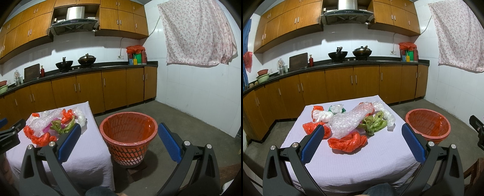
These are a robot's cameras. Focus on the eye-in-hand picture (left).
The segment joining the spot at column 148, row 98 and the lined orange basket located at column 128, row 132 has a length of 1.4 meters.
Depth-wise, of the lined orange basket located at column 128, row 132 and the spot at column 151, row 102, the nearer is the lined orange basket located at column 128, row 132.
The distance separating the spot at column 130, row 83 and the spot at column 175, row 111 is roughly 1.0 meters.
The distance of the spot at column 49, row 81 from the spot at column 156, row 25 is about 2.2 meters.
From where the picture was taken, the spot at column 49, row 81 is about 1.0 meters away.
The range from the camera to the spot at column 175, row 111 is 1.5 meters.
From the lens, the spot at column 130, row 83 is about 1.6 meters away.
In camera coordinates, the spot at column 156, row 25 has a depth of 1.4 meters.
